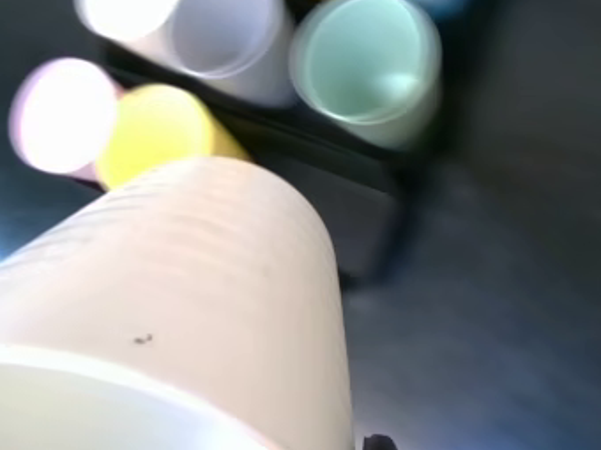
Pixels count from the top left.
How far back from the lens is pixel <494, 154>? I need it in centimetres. 35.8 centimeters
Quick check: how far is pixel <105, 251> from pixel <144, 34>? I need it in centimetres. 32.3 centimeters
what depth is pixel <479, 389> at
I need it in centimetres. 33.7 centimeters
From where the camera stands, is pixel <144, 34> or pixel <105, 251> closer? Pixel <105, 251>
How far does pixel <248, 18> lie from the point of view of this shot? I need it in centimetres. 35.3 centimeters
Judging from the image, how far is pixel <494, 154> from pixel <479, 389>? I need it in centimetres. 14.6 centimeters
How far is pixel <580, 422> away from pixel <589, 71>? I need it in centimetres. 21.1 centimeters
